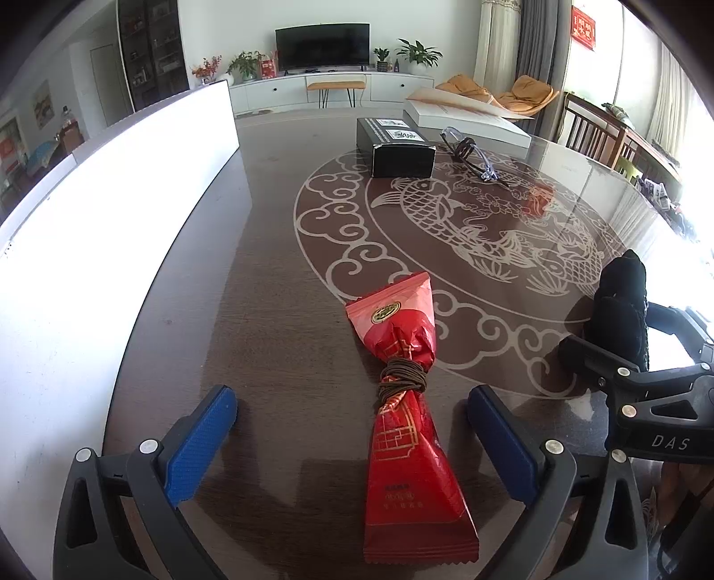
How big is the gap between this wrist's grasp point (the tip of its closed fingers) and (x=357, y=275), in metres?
0.061

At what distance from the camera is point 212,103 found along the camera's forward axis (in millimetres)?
205

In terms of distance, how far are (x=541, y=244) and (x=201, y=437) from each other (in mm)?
251

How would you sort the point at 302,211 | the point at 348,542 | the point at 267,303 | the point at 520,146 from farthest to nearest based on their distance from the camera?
the point at 520,146 > the point at 302,211 > the point at 267,303 > the point at 348,542

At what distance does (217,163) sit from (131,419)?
264mm

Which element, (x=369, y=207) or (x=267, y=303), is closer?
(x=267, y=303)

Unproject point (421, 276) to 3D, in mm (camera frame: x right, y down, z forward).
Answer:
(34, -15, 127)

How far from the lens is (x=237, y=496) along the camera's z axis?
8.8cm

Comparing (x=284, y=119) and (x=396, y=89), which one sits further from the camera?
(x=396, y=89)

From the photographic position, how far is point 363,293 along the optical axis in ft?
0.491

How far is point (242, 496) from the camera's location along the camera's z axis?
88 millimetres

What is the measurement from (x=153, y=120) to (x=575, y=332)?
0.324 metres

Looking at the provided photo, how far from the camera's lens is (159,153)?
144 mm

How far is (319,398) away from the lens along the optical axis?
11.6 centimetres

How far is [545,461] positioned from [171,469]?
105mm

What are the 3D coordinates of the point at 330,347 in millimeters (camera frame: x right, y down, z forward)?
(-9, 18, 131)

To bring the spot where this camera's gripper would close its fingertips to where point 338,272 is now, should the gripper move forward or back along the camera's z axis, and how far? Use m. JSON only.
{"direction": "forward", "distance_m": 0.028}

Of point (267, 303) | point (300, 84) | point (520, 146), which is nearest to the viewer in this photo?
point (267, 303)

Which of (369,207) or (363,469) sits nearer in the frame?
(363,469)

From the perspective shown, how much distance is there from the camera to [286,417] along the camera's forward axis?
0.362 feet

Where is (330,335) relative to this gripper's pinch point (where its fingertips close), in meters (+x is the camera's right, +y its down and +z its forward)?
(-0.010, -0.022, 0.004)

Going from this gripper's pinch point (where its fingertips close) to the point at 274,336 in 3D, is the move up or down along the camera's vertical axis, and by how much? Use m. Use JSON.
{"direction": "up", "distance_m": 0.021}

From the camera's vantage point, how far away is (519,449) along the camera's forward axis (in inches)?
2.49

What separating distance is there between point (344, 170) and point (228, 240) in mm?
131

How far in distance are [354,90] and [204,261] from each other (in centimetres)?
272.2

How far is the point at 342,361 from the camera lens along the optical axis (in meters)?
0.126

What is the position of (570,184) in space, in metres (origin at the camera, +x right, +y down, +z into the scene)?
(0.320, -0.181, 0.271)
